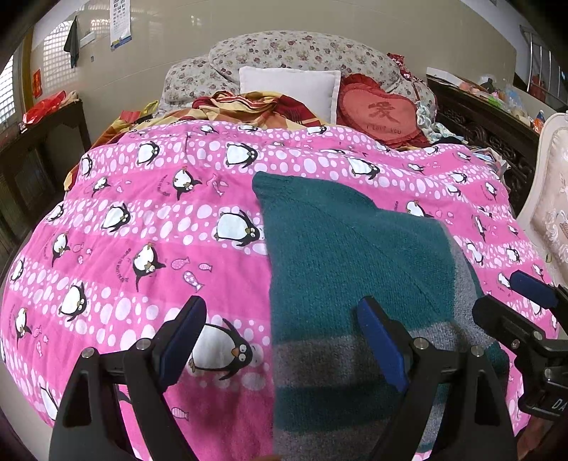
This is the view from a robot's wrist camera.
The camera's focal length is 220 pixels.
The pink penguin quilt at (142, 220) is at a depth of 24.4 centimetres.
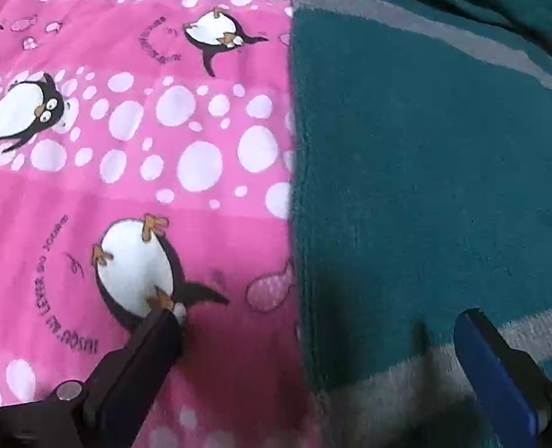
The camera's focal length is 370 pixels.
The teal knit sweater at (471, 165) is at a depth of 16.9 centimetres.
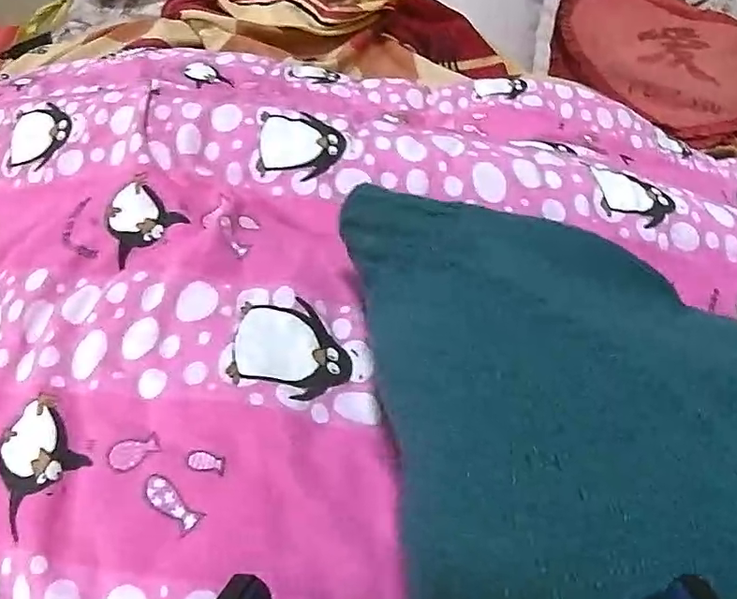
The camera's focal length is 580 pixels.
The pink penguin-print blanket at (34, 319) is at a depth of 23.9 centimetres.
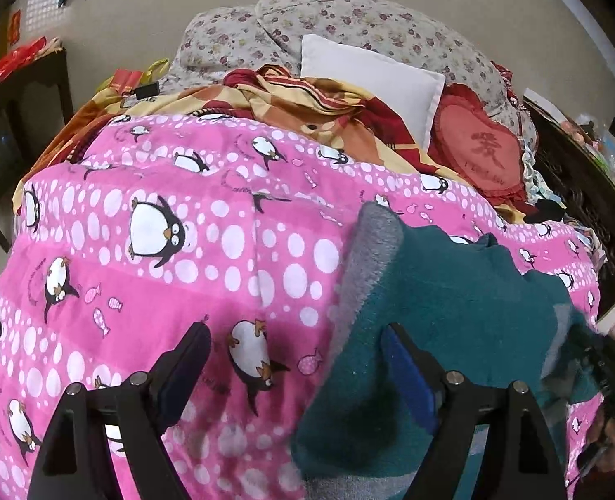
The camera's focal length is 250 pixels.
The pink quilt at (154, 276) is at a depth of 16.0 centimetres.
